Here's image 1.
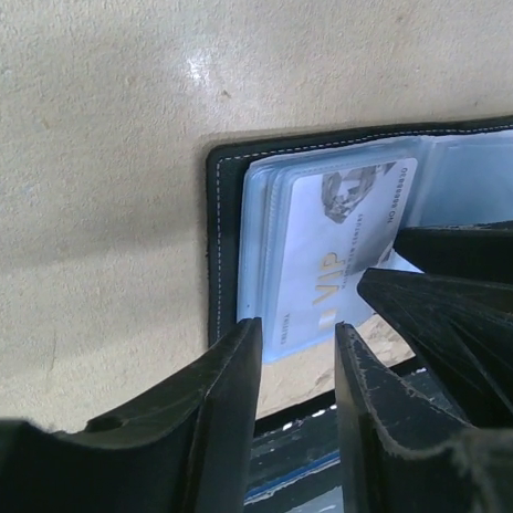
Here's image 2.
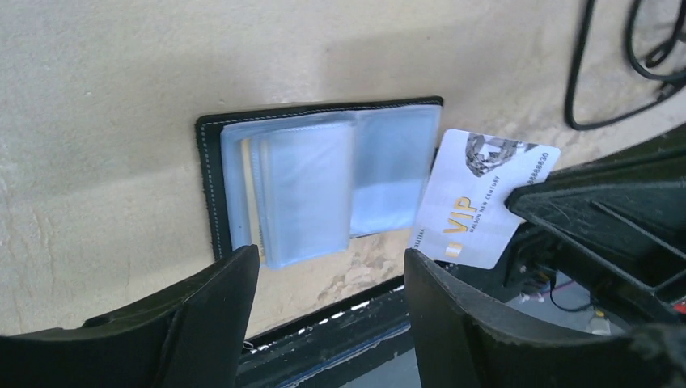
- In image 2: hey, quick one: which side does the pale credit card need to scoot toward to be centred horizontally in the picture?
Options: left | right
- left
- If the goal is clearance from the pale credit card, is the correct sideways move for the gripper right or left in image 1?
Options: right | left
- left
